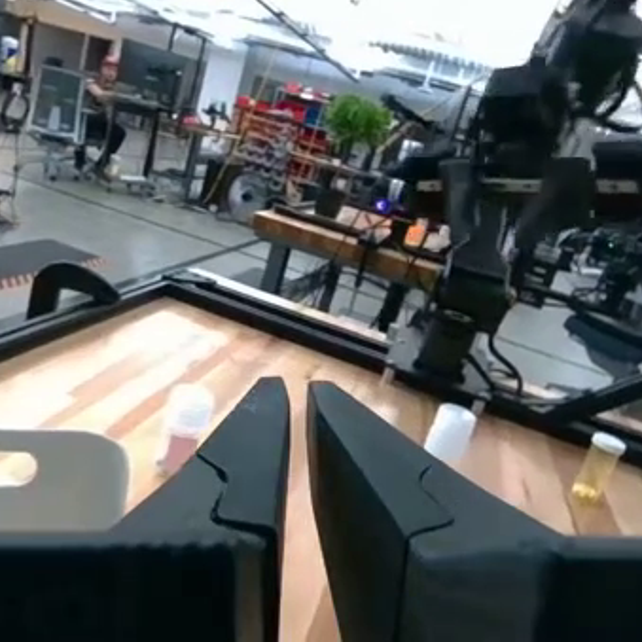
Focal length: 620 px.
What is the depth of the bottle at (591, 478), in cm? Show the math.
Physical size ~ 6.8 cm
Edge pixels: (581, 501), (612, 436)
Size in the image = sqrt((612 - 581)**2 + (501 - 436)**2) = 72 px
Distance from the camera = focal length * physical size / size in the image = 620 * 6.8 / 72 = 58.6 cm
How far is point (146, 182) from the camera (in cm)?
535.6
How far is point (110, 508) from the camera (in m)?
0.304
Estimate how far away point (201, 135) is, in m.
5.115
